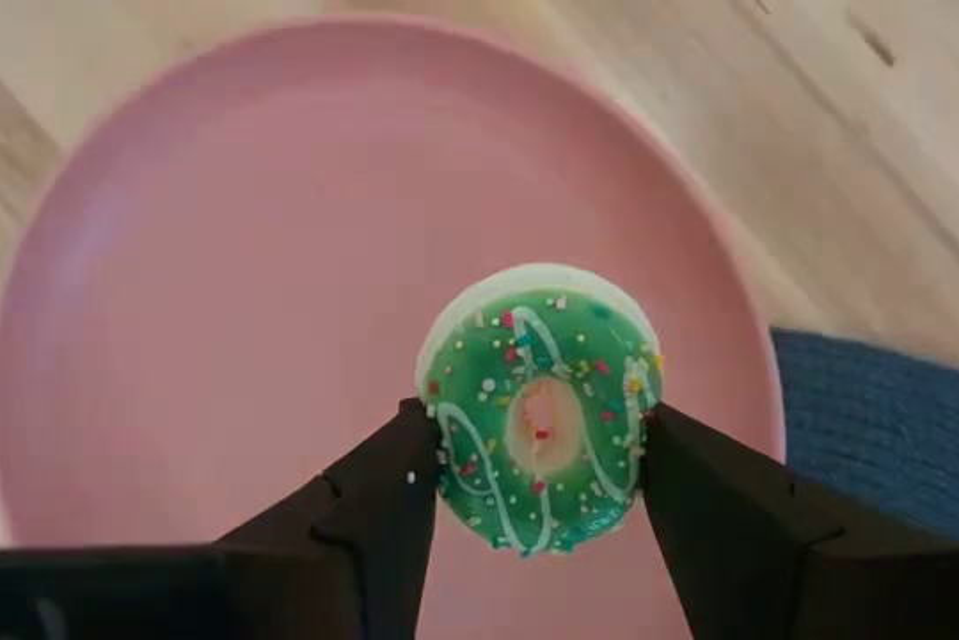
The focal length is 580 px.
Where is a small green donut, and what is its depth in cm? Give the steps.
Pixel: (538, 379)
Opposite edges: (495, 546), (568, 267)
Apparent span = √((568 − 495)² + (546 − 267)²) = 288 px
Actual span ≈ 4.9 cm
Distance from the camera = focal length × actual span / apparent span = 580 × 4.9 / 288 = 9.9 cm
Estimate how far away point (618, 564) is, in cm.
14.8
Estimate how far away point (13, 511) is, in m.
0.153
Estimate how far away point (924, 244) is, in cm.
14.5
